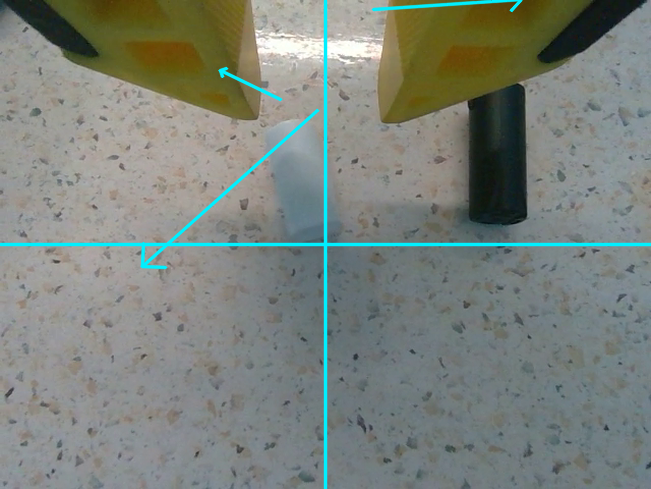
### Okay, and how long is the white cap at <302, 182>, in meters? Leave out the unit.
0.038

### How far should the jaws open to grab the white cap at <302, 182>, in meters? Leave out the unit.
0.016

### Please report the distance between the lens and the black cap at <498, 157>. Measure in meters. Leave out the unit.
0.107

